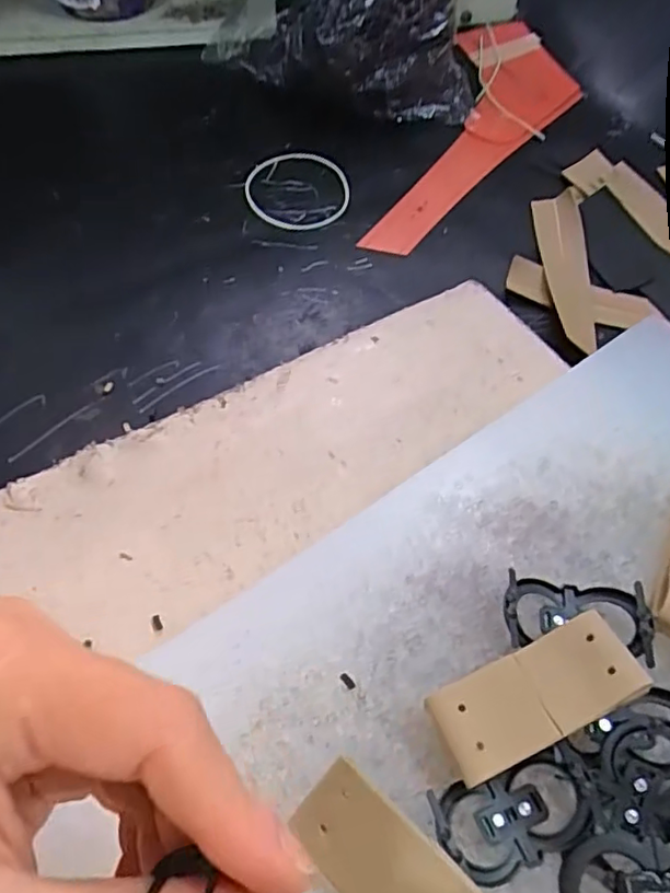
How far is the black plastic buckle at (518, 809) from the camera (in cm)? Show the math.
Opposite edges: (439, 844), (586, 793)
Actual size ≈ 4.5 cm
Apparent size = √((586 - 439)² + (844 - 793)²) = 156 px
Focal length ≈ 670 px
Depth = focal length × actual size / apparent size = 670 × 4.5 / 156 = 19.3 cm
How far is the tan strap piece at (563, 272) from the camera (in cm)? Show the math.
Opposite edges: (558, 195), (586, 354)
Actual size ≈ 9.6 cm
Apparent size = √((586 - 558)² + (354 - 195)²) = 161 px
Depth = focal length × actual size / apparent size = 670 × 9.6 / 161 = 40.0 cm
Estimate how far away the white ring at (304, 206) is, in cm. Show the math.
Opposite edges: (243, 191), (351, 191)
Actual size ≈ 7.0 cm
Apparent size = 351 - 243 = 108 px
Depth = focal length × actual size / apparent size = 670 × 7.0 / 108 = 43.4 cm
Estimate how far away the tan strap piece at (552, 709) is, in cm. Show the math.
Opposite edges: (445, 744), (627, 648)
Actual size ≈ 6.2 cm
Apparent size = √((627 - 445)² + (744 - 648)²) = 206 px
Depth = focal length × actual size / apparent size = 670 × 6.2 / 206 = 20.2 cm
